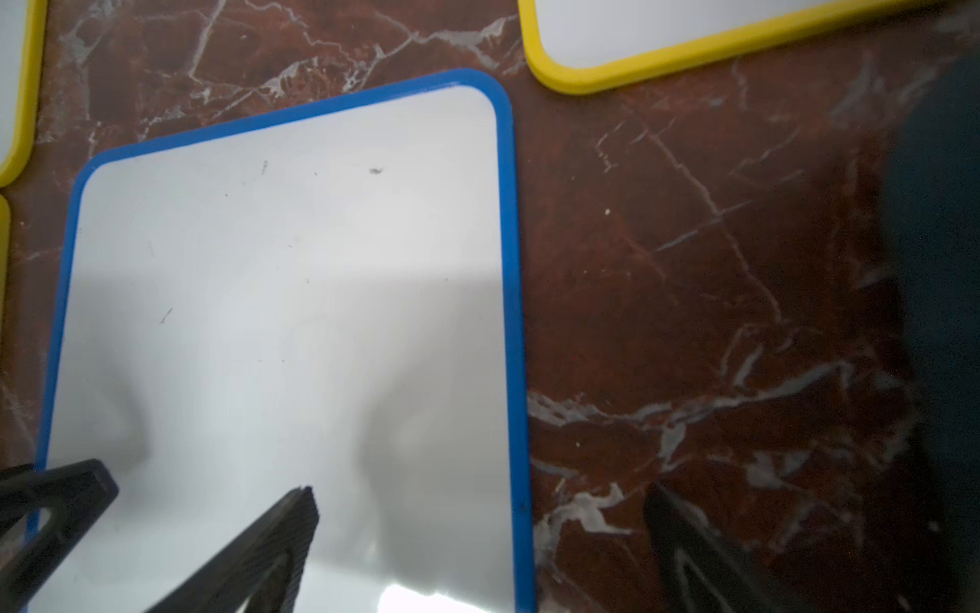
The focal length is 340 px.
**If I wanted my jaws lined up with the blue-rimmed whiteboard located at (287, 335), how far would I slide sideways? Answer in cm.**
Just about 7.4 cm to the left.

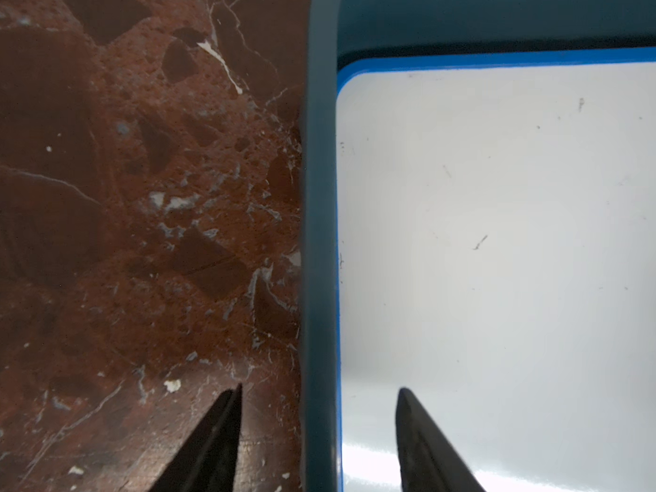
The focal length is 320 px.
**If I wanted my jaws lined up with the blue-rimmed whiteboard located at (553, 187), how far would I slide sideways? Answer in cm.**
Just about 10.5 cm to the right.

